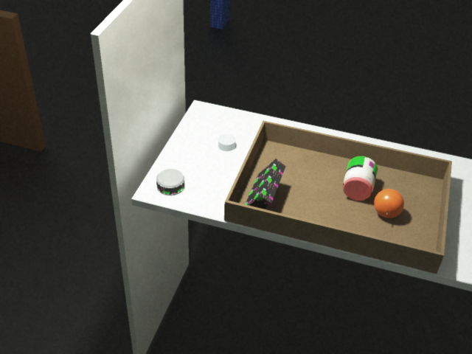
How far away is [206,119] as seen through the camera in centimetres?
216.2

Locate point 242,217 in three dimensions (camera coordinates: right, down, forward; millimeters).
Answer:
(18, 115, 1781)

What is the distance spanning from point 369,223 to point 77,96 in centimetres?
248.3

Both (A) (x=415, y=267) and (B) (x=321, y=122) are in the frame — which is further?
(B) (x=321, y=122)

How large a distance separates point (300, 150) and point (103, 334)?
46.30 inches

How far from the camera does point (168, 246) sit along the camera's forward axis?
2.494 m

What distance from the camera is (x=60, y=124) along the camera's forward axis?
11.839 ft

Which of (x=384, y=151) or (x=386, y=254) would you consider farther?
(x=384, y=151)

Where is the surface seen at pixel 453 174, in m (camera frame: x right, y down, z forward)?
(0.686, -0.008, 1.996)

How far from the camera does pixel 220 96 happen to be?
3.865 meters

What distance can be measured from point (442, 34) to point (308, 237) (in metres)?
3.298

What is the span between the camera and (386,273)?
2.876 metres

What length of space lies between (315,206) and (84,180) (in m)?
1.736

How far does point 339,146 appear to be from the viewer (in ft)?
6.595

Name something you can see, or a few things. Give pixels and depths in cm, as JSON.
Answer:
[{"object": "can", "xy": [170, 181], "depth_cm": 187.2}, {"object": "jar", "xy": [360, 178], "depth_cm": 183.3}]

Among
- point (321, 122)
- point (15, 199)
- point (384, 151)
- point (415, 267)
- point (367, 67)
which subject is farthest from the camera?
point (367, 67)

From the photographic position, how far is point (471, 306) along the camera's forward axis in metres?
2.757

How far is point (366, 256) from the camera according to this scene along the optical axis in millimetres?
1728
